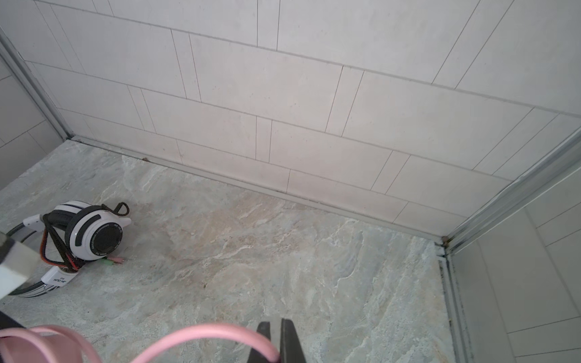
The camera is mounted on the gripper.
Estimate, in the real 3D scene, the distance from the spot at pixel <521, 244> to the spot at pixel <452, 151>. Report lengths in centimetres. Leave out the unit. 21.2
Give me the range from the camera to the spot at pixel <302, 151>. Report lengths in centimetres. Leave out the unit. 57.0
How far does the camera sit from the spot at pixel <235, 164>, in centimetres? Leave out the unit. 65.1
